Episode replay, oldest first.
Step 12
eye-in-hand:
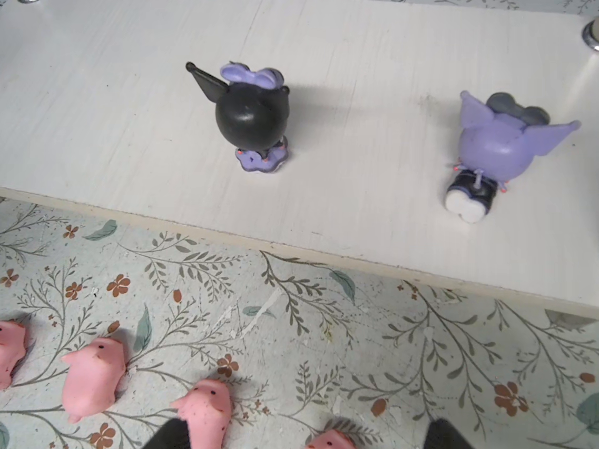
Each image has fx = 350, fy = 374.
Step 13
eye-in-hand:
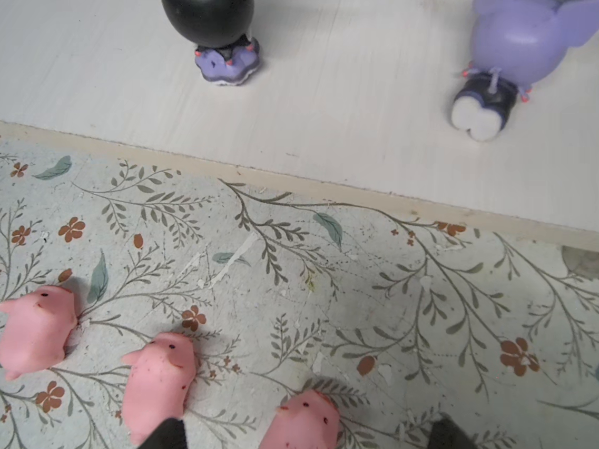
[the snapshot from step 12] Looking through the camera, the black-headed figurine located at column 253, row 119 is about 178 mm away.
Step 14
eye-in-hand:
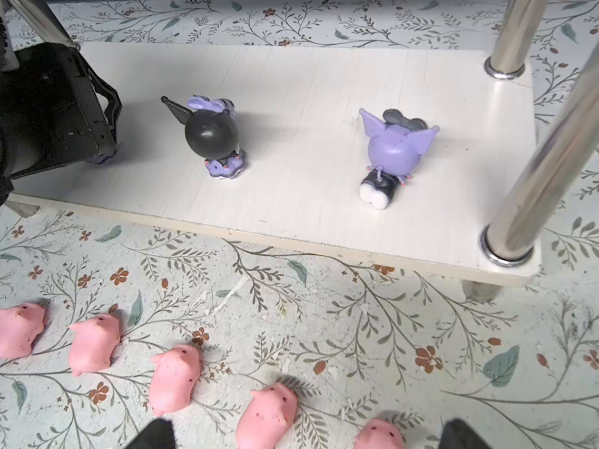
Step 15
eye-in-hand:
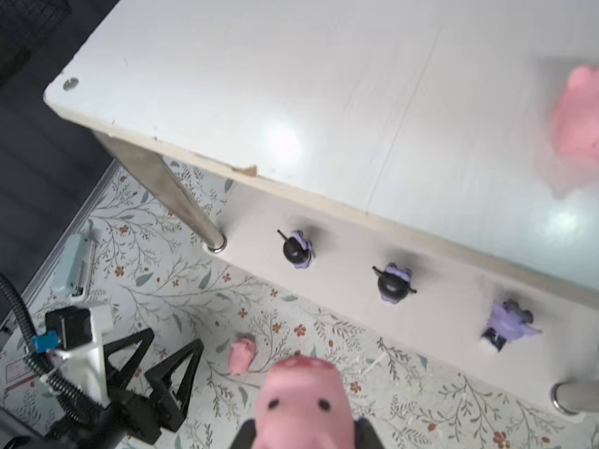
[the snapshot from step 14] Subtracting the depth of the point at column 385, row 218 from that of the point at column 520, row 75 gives 43 mm.
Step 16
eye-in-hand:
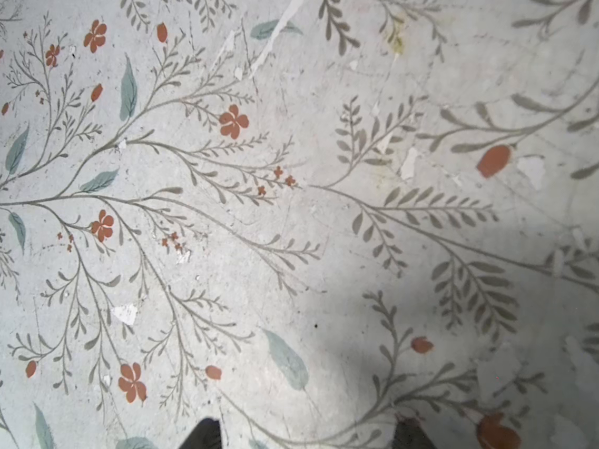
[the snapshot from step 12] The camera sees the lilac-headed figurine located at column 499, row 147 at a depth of 171 mm.
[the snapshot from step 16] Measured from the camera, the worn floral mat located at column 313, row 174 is 137 mm away.
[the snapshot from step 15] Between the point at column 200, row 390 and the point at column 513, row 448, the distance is 406 mm.
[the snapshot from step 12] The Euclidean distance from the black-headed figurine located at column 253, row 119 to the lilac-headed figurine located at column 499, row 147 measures 121 mm.
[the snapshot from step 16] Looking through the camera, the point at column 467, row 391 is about 109 mm away.
